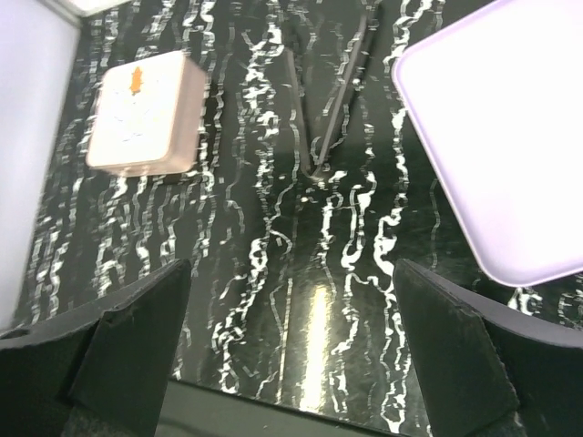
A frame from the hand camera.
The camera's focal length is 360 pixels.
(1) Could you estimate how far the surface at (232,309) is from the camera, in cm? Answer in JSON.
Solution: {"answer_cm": 48.5}
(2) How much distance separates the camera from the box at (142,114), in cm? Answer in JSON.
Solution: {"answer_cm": 55.1}
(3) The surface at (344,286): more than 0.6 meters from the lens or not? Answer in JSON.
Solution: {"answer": false}
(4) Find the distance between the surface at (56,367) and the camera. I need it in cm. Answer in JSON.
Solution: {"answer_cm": 6.7}
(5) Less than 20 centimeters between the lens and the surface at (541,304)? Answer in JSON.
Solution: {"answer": false}
